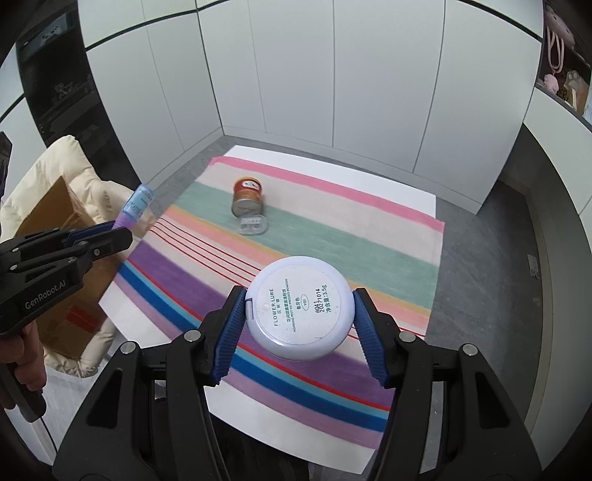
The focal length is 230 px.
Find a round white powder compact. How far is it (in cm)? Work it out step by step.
Location: (299, 304)
Edges: (245, 308), (354, 308)
Size in pixels = 354 - 245 = 109 px
Physical size ≈ 5.3 cm
Depth = focal length × physical size / size in pixels = 230 × 5.3 / 109 = 11.2 cm
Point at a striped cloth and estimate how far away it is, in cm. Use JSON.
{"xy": [181, 273], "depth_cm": 36.1}
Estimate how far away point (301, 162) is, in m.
0.530
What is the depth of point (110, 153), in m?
0.870
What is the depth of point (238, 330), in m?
0.096
